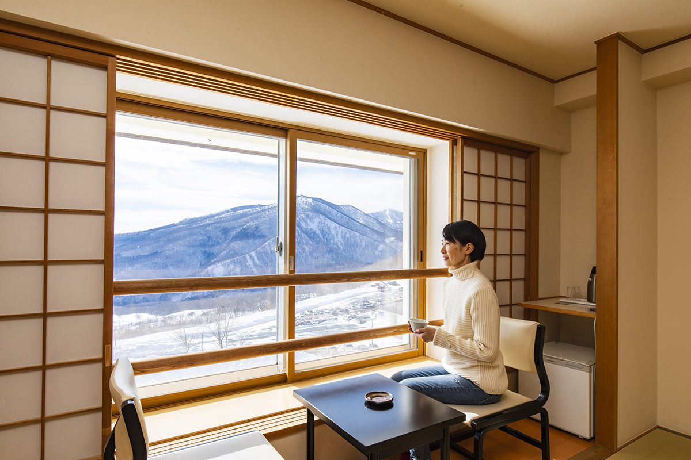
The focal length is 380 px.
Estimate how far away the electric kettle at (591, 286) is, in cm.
298.4
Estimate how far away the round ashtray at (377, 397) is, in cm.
162.6
